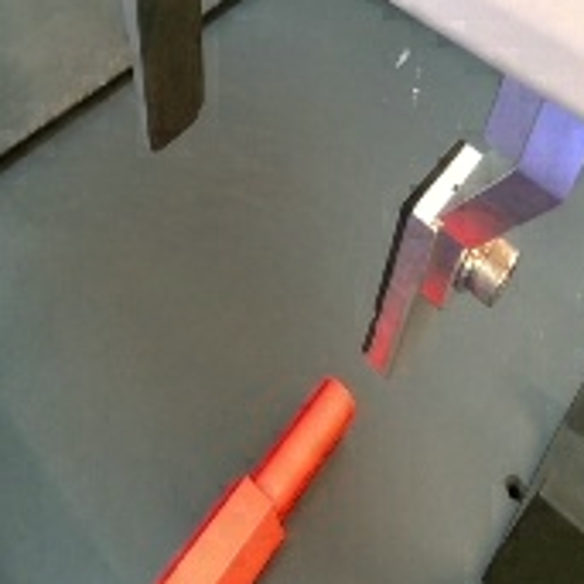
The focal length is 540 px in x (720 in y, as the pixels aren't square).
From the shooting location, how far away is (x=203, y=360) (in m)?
0.223

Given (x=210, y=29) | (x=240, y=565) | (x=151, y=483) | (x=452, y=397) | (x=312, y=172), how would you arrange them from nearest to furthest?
1. (x=240, y=565)
2. (x=151, y=483)
3. (x=452, y=397)
4. (x=312, y=172)
5. (x=210, y=29)

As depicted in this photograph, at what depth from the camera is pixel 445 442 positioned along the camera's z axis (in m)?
0.209

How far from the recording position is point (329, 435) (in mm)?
191

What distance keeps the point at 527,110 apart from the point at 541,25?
0.031 metres

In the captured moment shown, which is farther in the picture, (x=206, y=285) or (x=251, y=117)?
(x=251, y=117)

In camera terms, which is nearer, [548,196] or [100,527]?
[548,196]

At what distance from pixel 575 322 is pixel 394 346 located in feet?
0.483

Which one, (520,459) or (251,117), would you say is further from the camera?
(251,117)

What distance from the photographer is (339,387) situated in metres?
0.198

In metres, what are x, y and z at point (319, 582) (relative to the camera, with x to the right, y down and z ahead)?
(0.009, 0.073, 0.178)

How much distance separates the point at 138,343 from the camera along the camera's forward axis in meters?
0.226

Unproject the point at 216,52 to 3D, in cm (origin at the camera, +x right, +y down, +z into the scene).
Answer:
(-4.9, -11.5, 34.6)

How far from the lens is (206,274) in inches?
9.75

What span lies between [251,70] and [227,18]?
0.170 feet

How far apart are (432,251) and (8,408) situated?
176 millimetres

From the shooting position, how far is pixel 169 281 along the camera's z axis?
245 millimetres

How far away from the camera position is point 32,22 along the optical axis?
288mm

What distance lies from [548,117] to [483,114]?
0.790 feet

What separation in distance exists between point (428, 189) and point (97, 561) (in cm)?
14.3

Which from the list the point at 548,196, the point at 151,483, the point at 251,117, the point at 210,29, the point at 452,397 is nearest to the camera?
the point at 548,196

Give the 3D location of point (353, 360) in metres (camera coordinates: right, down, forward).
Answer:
(0.025, 0.022, 0.227)

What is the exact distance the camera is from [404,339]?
0.430ft
